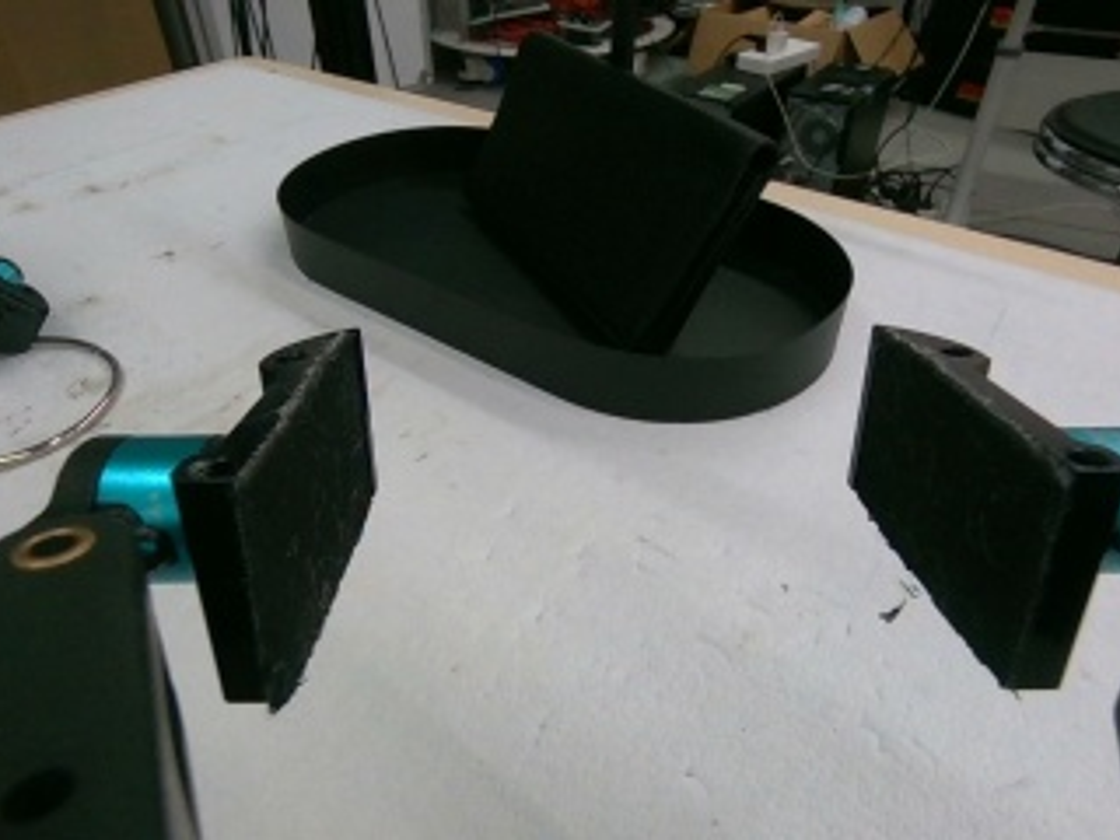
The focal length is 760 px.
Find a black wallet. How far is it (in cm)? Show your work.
Position in the image: (617, 176)
Edges: (555, 301), (656, 90)
Size in the image = √((656 − 555)² + (301 − 90)²) = 234 px
Actual size ≈ 10.1 cm
Depth = focal length × actual size ÷ size in the image = 760 × 10.1 ÷ 234 = 32.8 cm
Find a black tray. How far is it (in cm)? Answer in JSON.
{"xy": [379, 204], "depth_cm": 43.7}
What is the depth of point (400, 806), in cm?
17.7
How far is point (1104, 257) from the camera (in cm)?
171.5
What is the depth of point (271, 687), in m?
0.080
